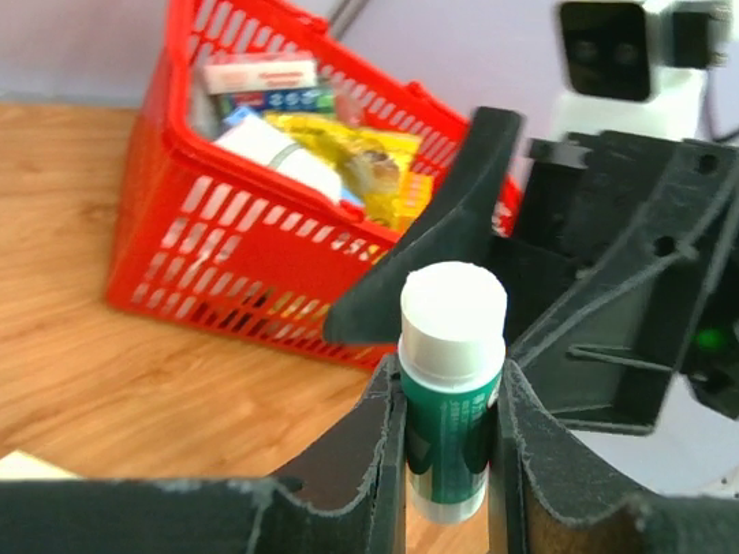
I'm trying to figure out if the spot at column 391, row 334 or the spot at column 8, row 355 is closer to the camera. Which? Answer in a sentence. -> Out of the spot at column 391, row 334 and the spot at column 8, row 355, closest to the camera is the spot at column 391, row 334.
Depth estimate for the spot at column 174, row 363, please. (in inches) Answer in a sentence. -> Measured from the camera, the spot at column 174, row 363 is 23.7 inches away.
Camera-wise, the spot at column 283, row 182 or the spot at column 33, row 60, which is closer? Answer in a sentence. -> The nearer to the camera, of the spot at column 283, row 182 and the spot at column 33, row 60, is the spot at column 283, row 182.
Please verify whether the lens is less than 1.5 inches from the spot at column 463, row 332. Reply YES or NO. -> NO.
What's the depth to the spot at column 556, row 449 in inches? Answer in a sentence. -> The image puts the spot at column 556, row 449 at a depth of 3.3 inches.
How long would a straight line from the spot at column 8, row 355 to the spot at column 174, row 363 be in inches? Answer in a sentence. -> Measured in 3D, the distance from the spot at column 8, row 355 to the spot at column 174, row 363 is 5.2 inches.
